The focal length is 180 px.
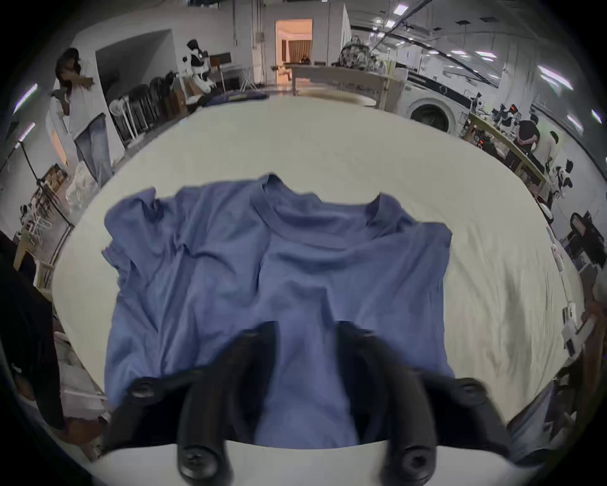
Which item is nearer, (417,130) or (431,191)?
(431,191)

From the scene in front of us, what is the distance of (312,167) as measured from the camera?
11.65 inches

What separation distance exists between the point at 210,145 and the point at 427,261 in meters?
0.472

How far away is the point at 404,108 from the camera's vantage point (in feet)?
3.122

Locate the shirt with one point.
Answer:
(278, 282)

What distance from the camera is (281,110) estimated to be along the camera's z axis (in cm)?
50.1

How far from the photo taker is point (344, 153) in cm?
33.3

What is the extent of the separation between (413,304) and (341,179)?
0.217 m

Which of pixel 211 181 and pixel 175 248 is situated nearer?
pixel 175 248

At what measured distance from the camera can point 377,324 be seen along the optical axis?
0.141m

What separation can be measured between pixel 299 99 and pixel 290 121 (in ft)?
1.180

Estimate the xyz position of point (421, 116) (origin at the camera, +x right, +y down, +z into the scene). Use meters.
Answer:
(0.914, -0.985, 0.964)

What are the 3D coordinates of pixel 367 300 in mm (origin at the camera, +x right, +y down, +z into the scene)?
(58, 53, 154)

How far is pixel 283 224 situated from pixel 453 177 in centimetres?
46.2

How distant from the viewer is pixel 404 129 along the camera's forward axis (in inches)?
20.20

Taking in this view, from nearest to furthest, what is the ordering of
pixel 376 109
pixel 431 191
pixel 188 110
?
pixel 431 191 → pixel 376 109 → pixel 188 110

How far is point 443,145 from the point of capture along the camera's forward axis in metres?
0.485

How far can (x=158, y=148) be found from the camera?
14.30 inches
